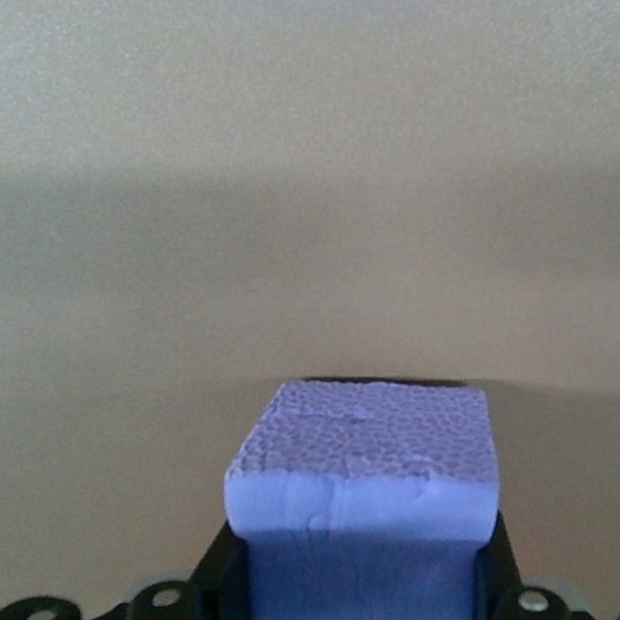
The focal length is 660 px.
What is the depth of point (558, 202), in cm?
17.7
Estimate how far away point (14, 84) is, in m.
0.167
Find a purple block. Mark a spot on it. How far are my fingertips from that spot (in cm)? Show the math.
Where the fingertips would meet: at (366, 561), depth ≈ 16.4 cm
Purple block: at (362, 484), depth ≈ 13.5 cm
Ahead = object depth − fingertip depth = 13.5 − 16.4 = -2.9 cm
Right of the fingertips ≈ 0.1 cm
Down from the fingertips ≈ -2.7 cm
Total distance = √(ahead² + right² + down²) = √((-2.9)² + 0.1² + (-2.7)²) = 4.0 cm
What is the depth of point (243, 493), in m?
0.136
